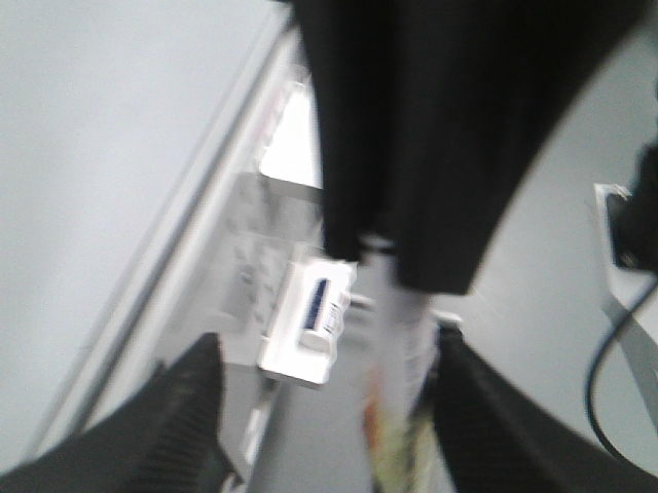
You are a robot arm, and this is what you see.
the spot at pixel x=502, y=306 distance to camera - 45.2 inches
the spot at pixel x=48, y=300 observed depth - 9.2 inches
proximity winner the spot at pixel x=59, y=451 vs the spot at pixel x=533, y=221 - The spot at pixel x=59, y=451
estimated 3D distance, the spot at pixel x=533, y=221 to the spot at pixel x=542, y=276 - 6.5 inches
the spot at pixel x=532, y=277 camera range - 46.9 inches
